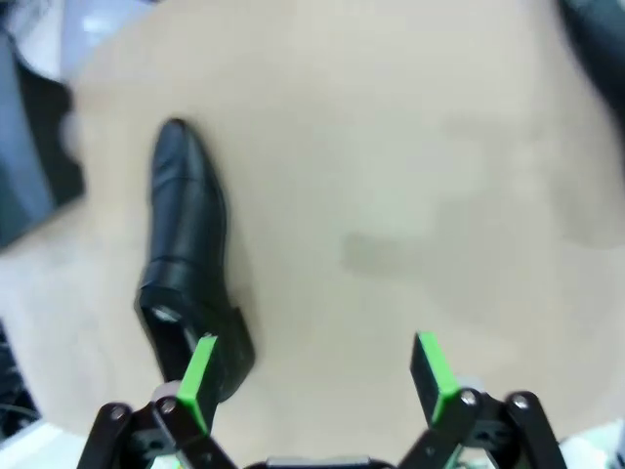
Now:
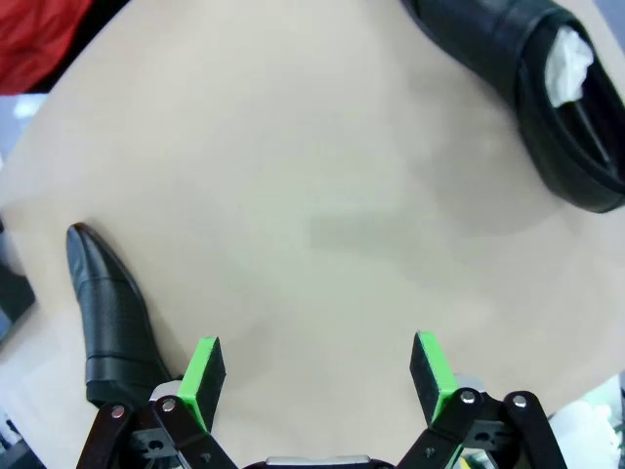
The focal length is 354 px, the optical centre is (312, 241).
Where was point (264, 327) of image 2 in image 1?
[353, 276]
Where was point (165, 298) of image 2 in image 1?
[252, 220]
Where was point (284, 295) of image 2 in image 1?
[387, 248]
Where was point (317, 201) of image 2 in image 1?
[449, 166]
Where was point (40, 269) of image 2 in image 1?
[104, 160]
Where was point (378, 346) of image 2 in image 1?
[458, 322]
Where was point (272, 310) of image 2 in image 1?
[369, 260]
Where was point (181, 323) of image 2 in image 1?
[259, 251]
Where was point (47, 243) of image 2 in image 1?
[123, 135]
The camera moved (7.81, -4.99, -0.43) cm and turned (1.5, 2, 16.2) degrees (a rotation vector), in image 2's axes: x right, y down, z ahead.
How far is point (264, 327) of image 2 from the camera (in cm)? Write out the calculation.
In image 1: (353, 276)
Lens distortion: small
With the camera's turn undone = (353, 276) rotated by (-1.5, -2, -16.2) degrees = (350, 274)
Disparity in x = 350 - 264 = 86 px
Pixels from centre = 350 - 312 = 38 px
Depth = (focal length * move right - pixels from centre * move ahead) / disparity = (354 * 7.81 - 38 * (-0.43)) / 86 = (2764.74 - (-16.34)) / 86 = 2781.08 / 86 = 32.3 cm
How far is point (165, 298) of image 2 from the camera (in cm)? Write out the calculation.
In image 1: (252, 220)
Lens distortion: too large to triangulate
Depth: about 33.4 cm
